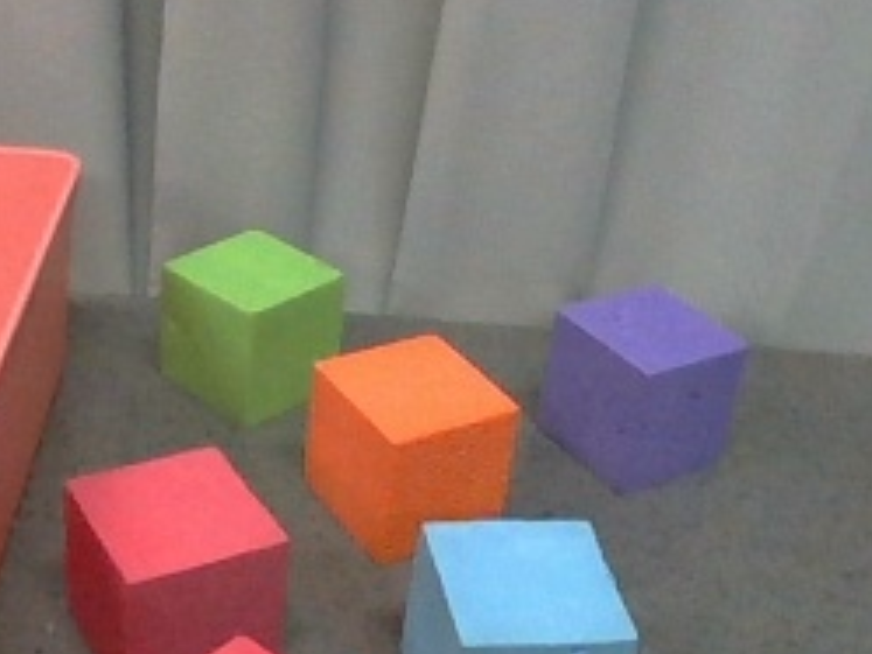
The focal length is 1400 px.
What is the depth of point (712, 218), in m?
0.688
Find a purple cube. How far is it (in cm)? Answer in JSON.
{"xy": [646, 372], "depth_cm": 56.9}
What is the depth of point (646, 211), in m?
0.697
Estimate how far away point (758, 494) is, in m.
0.613
